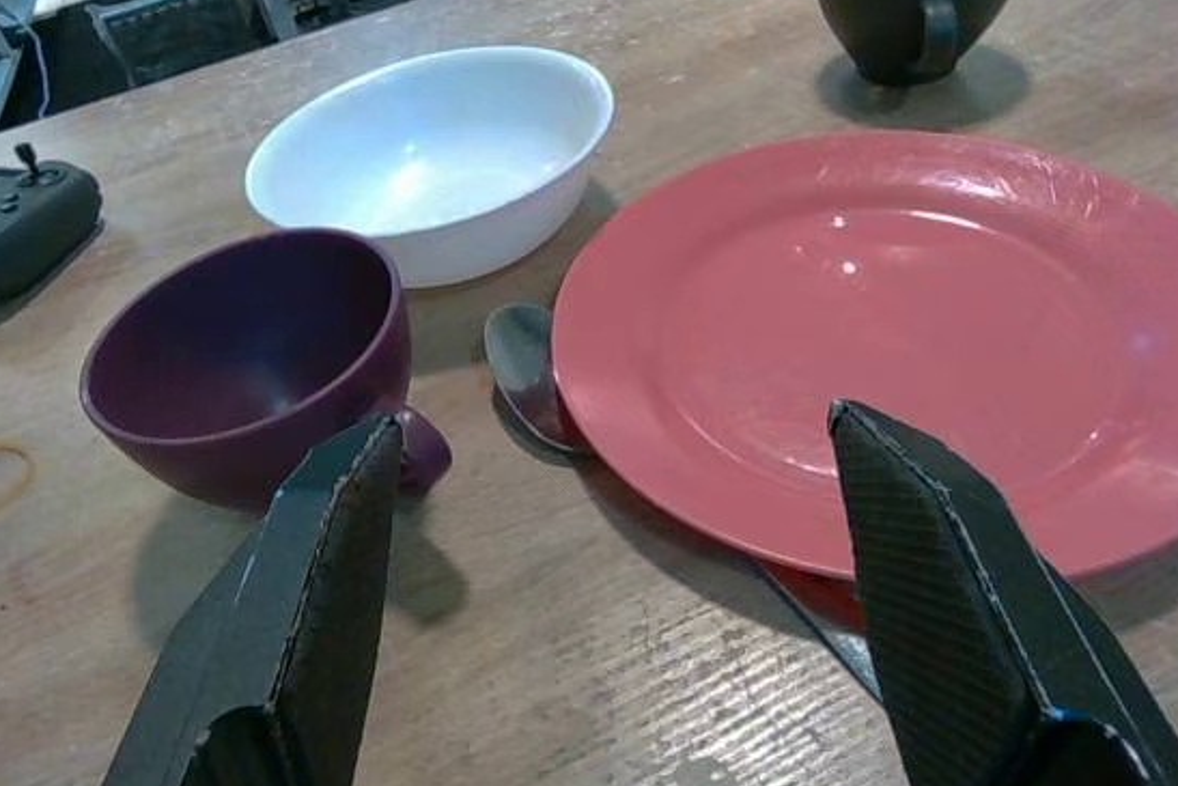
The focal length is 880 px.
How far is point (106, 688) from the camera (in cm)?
25.0
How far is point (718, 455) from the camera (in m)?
0.262
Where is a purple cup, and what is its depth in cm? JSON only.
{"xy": [246, 356], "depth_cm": 29.9}
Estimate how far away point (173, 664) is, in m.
0.069
